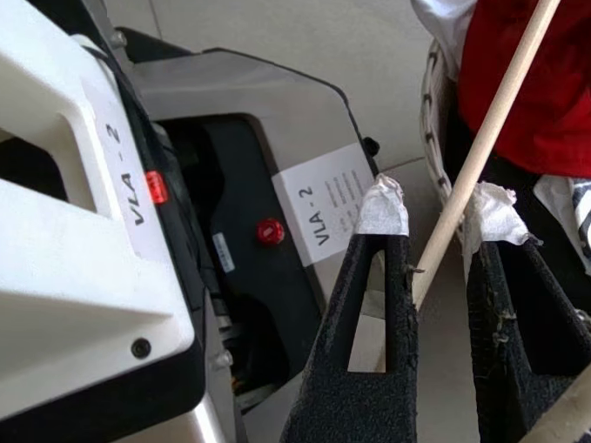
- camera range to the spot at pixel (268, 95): 61 cm
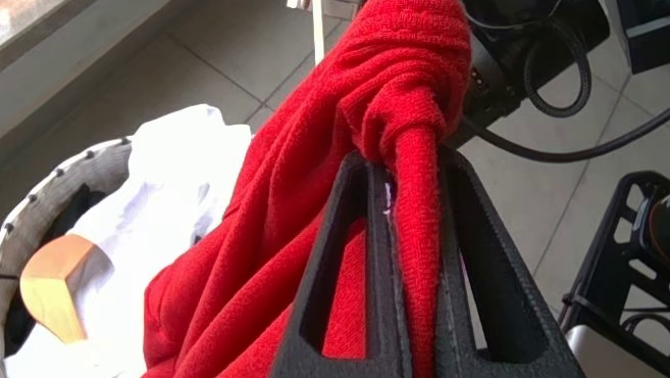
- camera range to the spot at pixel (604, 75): 160 cm
